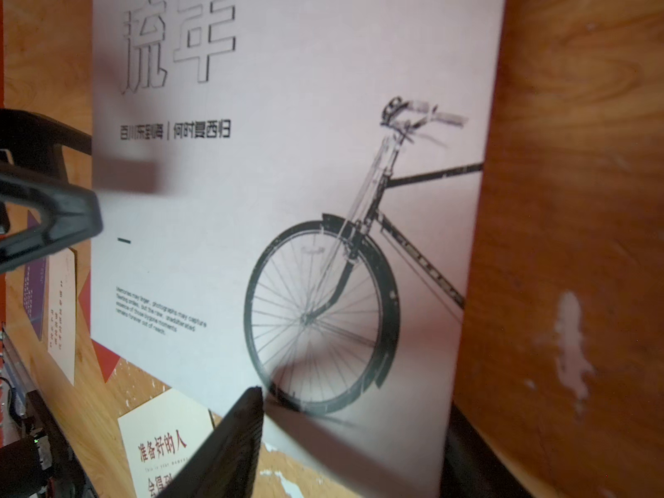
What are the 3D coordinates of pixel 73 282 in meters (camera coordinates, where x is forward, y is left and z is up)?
(0.319, 0.282, -0.034)

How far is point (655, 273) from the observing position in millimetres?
67

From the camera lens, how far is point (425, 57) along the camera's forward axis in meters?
0.069

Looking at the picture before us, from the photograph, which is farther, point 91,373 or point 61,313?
point 61,313

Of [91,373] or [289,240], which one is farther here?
[91,373]

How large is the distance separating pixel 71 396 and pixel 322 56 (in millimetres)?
442

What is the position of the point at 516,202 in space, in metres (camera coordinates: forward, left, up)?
(0.083, -0.057, 0.013)

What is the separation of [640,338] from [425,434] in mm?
61

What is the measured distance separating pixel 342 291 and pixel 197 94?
3.82 inches

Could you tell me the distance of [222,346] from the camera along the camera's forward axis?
111 millimetres

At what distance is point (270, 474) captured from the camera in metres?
0.153

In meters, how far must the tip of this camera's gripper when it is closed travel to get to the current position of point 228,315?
0.053

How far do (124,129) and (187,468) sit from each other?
0.494ft

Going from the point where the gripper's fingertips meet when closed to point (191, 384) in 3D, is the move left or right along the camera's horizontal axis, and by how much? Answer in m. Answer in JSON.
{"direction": "left", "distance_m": 0.064}

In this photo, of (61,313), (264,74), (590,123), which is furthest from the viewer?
(61,313)

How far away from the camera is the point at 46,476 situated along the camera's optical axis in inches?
13.95

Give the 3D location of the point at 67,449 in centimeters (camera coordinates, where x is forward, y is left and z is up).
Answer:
(35.2, 31.5, -22.3)

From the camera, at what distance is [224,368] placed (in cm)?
11.1

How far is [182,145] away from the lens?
12.2 centimetres

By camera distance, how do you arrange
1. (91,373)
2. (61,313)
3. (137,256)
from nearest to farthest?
(137,256)
(91,373)
(61,313)

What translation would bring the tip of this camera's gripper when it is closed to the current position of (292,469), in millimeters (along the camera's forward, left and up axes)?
(48, 25, -55)

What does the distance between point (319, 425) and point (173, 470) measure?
0.630 ft

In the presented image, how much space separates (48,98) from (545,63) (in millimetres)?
493

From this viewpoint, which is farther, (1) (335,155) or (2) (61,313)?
(2) (61,313)

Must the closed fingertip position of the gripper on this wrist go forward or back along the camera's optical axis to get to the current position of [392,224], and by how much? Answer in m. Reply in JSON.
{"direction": "back", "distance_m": 0.020}

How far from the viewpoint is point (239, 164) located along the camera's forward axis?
0.105 meters

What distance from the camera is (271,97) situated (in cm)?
9.6
